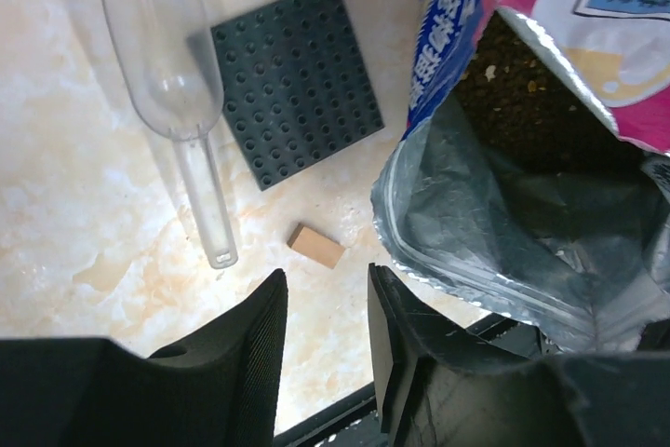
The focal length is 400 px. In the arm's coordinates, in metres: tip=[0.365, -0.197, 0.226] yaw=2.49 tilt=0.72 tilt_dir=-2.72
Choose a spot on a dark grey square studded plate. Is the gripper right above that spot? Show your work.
Dark grey square studded plate: pixel (301, 111)
Where the gripper would land: (234, 188)
Error right in the picture ≈ 0.056 m
Error up in the picture ≈ 0.063 m
Picture right, in the arm's axes = (cos(yaw), sin(yaw)) = (cos(2.49), sin(2.49)) = (-0.795, 0.606)
Picture up, in the arm's axes = (-sin(yaw), cos(yaw)) = (-0.606, -0.795)
Move = error right × picture right + error up × picture up = 0.056 × (-0.795, 0.606) + 0.063 × (-0.606, -0.795) = (-0.083, -0.016) m
Goal = tip + move = (0.365, -0.197) + (-0.083, -0.016) = (0.282, -0.213) m
Distance to move = √((-0.083)² + (-0.016)²) = 0.085 m
Lined up (within 0.02 m)? 0.085 ≥ 0.02, so no
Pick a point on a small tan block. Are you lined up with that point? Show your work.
Small tan block: pixel (307, 241)
Where the gripper would land: (234, 188)
Error right in the picture ≈ 0.062 m
Error up in the picture ≈ -0.051 m
Picture right, in the arm's axes = (cos(yaw), sin(yaw)) = (cos(2.49), sin(2.49)) = (-0.795, 0.606)
Picture up, in the arm's axes = (-sin(yaw), cos(yaw)) = (-0.606, -0.795)
Move = error right × picture right + error up × picture up = 0.062 × (-0.795, 0.606) + (-0.051) × (-0.606, -0.795) = (-0.018, 0.078) m
Goal = tip + move = (0.365, -0.197) + (-0.018, 0.078) = (0.347, -0.119) m
Distance to move = √((-0.018)² + 0.078²) = 0.080 m
Lined up (within 0.02 m)? 0.080 ≥ 0.02, so no
